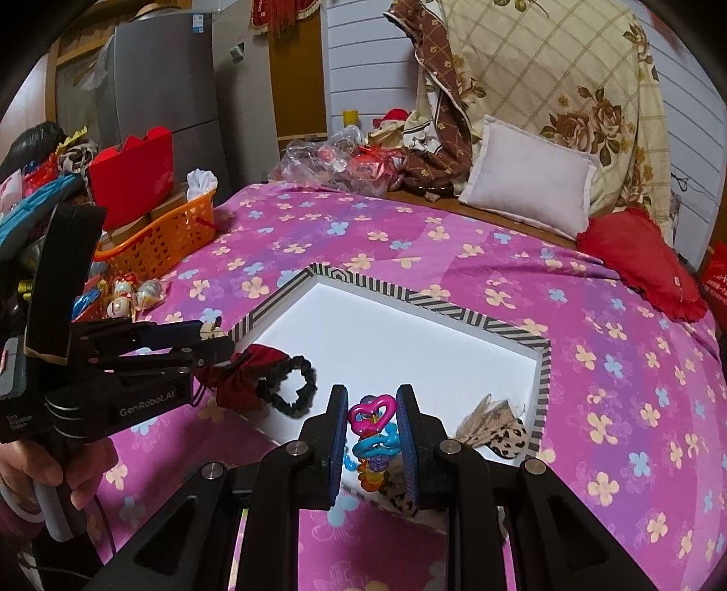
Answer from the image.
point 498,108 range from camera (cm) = 66.3
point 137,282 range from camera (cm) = 40.6
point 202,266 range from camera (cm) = 48.2
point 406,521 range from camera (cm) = 18.1
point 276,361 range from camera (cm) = 28.8
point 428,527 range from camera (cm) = 17.4
